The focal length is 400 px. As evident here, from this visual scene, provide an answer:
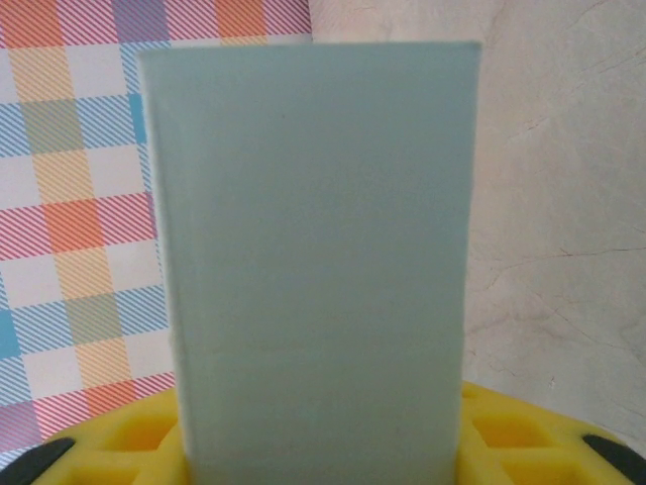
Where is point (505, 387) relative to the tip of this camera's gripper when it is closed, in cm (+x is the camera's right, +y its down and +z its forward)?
(14.6, 7.8, 21.9)

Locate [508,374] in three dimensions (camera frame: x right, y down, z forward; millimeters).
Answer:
(147, 101, 304)

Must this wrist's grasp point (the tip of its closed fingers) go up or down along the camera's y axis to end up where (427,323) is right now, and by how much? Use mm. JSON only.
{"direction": "up", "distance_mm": 23}

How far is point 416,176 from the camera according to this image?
5.4 centimetres

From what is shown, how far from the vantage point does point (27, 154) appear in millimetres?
674

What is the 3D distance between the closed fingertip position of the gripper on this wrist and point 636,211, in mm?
186

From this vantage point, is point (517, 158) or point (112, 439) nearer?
point (112, 439)

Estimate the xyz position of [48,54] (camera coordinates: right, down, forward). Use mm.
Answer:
(-457, -322, 667)

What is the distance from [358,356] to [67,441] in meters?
0.05

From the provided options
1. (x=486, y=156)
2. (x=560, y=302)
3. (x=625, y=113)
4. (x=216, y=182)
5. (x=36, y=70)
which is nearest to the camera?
(x=216, y=182)

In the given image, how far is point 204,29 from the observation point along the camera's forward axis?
718mm

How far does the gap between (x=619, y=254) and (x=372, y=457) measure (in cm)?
20.2

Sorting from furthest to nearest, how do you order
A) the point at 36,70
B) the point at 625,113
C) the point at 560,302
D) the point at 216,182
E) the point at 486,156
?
the point at 36,70
the point at 486,156
the point at 560,302
the point at 625,113
the point at 216,182

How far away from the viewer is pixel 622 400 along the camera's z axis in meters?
0.21

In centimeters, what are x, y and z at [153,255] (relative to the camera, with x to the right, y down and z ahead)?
(-30.6, 2.1, 73.7)

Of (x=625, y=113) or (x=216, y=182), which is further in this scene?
(x=625, y=113)

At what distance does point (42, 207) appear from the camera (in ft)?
2.25

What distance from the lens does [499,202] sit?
0.28 metres

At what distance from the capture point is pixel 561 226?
0.766 ft

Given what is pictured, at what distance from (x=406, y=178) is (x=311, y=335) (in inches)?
1.03

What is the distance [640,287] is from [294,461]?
20.8 cm

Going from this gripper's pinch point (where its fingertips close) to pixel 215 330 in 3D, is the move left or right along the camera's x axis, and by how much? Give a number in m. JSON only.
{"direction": "left", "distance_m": 0.016}

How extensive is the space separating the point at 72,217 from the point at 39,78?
240mm

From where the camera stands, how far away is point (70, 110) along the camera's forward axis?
68.2 cm

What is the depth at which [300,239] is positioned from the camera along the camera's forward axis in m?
0.06

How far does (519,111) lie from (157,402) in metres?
0.26

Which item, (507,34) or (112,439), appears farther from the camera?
(507,34)
